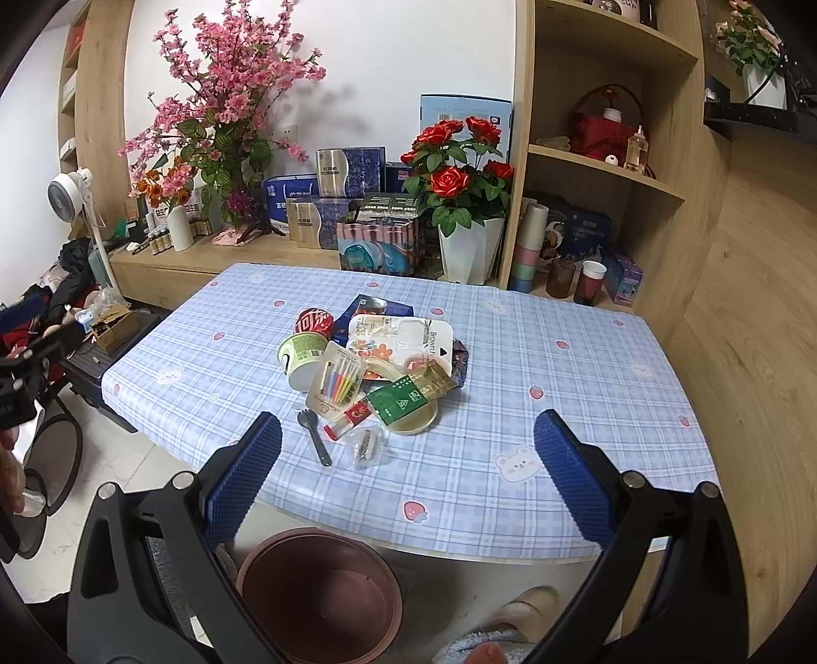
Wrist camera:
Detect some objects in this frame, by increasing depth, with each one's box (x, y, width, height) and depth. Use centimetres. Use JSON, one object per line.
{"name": "clear plastic wrapper", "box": [343, 427, 43, 42], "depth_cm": 39.0}
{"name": "green packet", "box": [367, 375, 61, 50], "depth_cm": 39.2}
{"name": "green paper cup", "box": [278, 332, 50, 61], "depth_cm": 42.5}
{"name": "red rose plant", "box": [401, 117, 113, 120], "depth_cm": 58.7}

